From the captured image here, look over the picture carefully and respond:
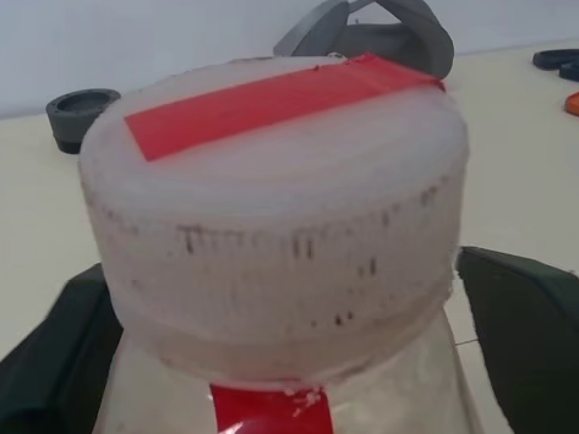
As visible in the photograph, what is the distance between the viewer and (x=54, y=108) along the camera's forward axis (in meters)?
0.388

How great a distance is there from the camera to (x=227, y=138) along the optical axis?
64mm

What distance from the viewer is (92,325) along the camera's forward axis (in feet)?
0.222

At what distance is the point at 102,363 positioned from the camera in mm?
71

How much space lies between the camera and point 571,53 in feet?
1.730

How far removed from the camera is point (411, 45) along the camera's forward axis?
17.87 inches

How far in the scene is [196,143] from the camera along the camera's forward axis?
0.064 metres

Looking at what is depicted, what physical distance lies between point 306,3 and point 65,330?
0.485 meters

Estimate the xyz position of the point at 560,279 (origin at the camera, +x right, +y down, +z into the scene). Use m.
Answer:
(0.041, 0.010, 0.075)

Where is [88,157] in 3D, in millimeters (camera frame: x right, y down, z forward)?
(-27, -8, 64)

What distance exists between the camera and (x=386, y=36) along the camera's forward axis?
1.475 feet

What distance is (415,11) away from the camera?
425mm

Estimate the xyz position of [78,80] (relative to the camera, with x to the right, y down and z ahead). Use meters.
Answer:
(-0.208, -0.135, 0.472)
